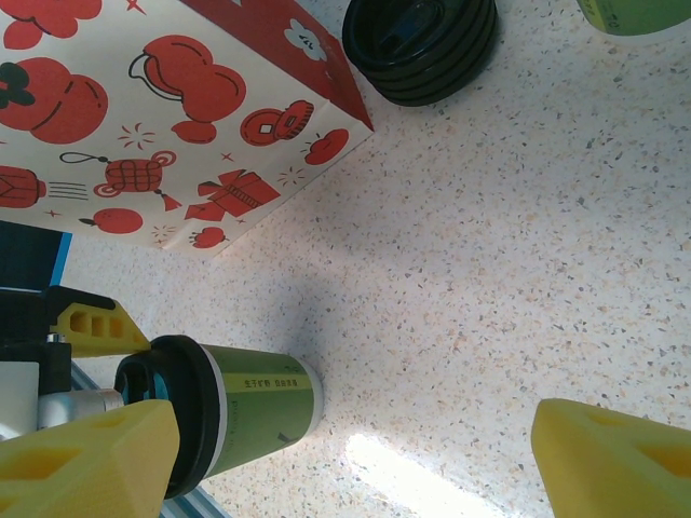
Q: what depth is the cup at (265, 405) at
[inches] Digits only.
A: 10.0
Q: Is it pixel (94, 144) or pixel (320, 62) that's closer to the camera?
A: pixel (94, 144)
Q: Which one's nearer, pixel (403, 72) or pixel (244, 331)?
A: pixel (403, 72)
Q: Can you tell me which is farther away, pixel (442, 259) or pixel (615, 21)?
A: pixel (442, 259)
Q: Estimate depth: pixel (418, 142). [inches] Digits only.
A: 11.6
